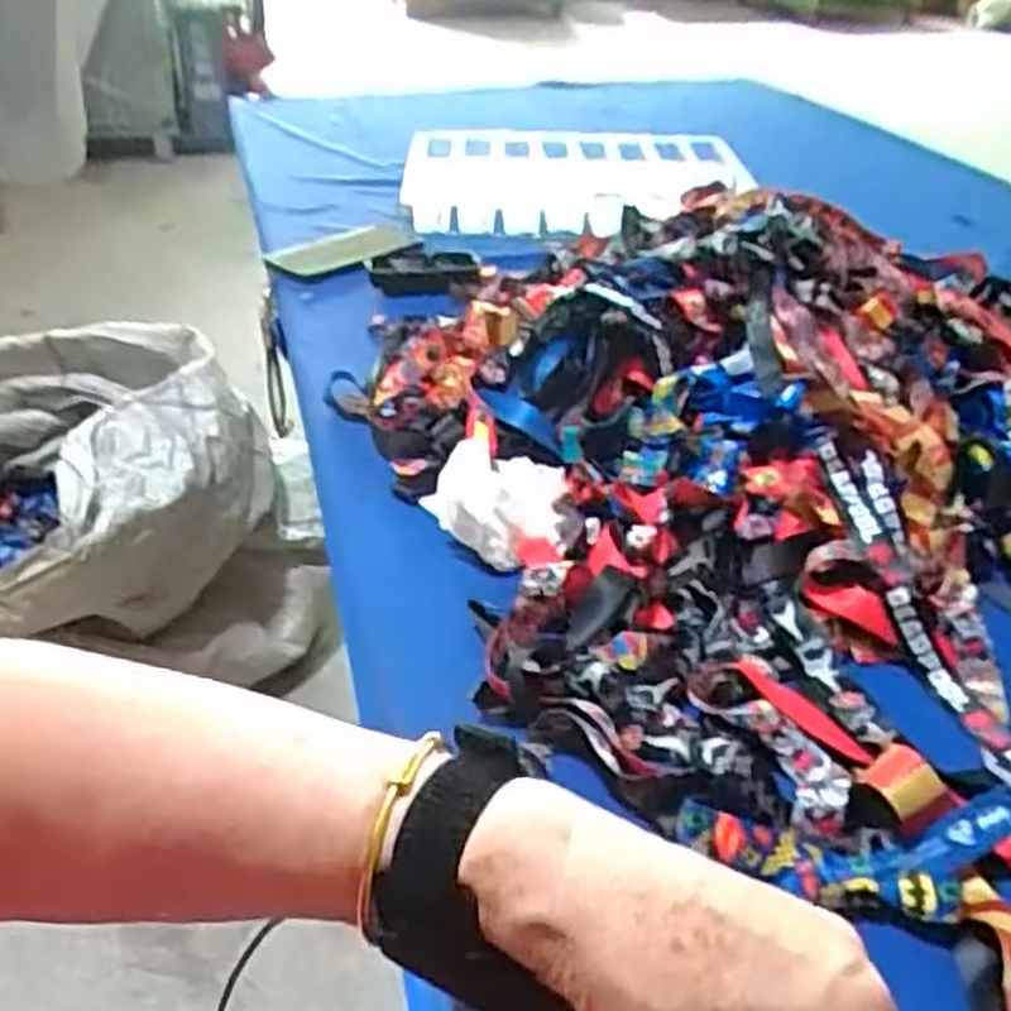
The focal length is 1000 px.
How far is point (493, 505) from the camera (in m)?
0.602
